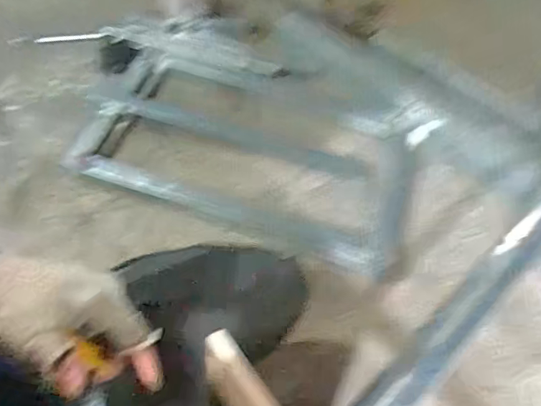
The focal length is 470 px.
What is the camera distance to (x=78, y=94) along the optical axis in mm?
1040

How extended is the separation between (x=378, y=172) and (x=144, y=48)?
0.642 m

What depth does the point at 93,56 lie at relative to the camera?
1.143m

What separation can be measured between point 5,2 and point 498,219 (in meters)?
1.336

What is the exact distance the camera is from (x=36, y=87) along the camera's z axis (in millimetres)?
1135

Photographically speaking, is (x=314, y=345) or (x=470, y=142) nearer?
(x=314, y=345)

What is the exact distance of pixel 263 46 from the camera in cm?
119.5

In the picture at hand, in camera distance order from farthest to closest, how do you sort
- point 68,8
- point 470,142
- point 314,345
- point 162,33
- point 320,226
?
point 68,8 > point 162,33 > point 470,142 > point 320,226 > point 314,345

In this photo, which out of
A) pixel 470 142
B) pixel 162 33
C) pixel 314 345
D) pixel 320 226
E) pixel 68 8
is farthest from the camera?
pixel 68 8

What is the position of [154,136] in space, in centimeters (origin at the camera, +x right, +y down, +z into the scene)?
(-24.5, -14.0, 98.5)

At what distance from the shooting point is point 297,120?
1074 millimetres

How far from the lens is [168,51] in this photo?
3.776ft

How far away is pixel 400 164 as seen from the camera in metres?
1.038

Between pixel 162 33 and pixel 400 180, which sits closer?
pixel 400 180

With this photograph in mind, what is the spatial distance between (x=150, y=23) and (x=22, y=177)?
495mm

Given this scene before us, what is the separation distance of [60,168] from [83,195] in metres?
0.075

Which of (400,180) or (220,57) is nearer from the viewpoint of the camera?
(400,180)

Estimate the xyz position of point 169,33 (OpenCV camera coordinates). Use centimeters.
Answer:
(-25.2, -41.9, 115.7)

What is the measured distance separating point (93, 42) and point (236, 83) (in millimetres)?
365

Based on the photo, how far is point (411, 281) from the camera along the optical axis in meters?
0.883

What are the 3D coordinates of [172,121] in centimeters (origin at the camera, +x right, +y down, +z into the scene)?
(-21.7, -18.2, 103.5)

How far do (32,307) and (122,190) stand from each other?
61.1cm

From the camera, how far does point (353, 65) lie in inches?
46.28
